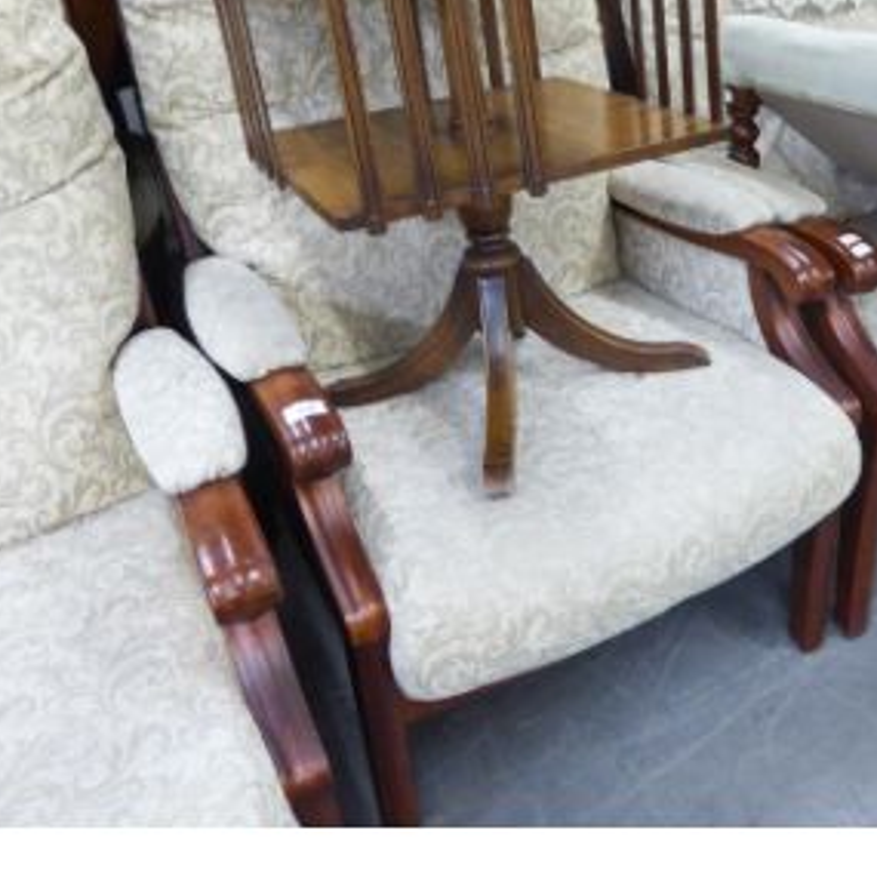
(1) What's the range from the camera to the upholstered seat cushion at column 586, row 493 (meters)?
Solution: 1.311
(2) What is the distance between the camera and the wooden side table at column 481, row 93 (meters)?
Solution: 1.193
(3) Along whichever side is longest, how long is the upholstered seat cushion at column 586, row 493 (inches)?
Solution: 19.1
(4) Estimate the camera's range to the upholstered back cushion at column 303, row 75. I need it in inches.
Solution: 58.1
